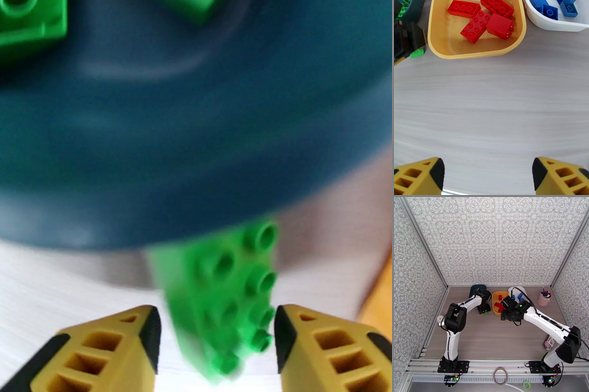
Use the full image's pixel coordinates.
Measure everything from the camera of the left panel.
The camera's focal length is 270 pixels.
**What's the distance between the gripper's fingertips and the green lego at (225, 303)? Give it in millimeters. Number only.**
23

